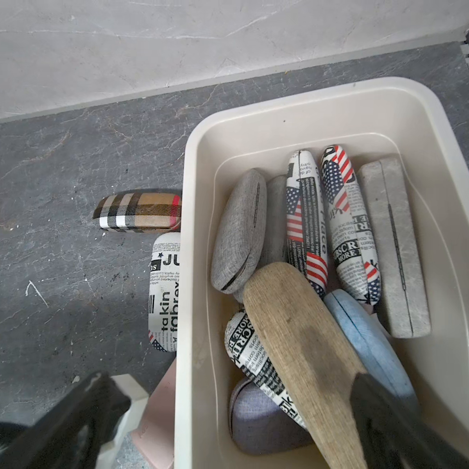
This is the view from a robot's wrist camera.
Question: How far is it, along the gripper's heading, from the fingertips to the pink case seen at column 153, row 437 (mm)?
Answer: around 119 mm

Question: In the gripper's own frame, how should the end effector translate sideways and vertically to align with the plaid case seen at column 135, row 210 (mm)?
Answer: left: 162 mm; down: 68 mm

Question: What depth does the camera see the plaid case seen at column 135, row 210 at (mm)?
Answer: around 422 mm

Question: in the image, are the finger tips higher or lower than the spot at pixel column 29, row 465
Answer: higher

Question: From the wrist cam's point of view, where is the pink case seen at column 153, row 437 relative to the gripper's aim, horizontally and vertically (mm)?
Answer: left: 99 mm; down: 258 mm

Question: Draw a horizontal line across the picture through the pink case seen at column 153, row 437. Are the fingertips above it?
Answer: yes

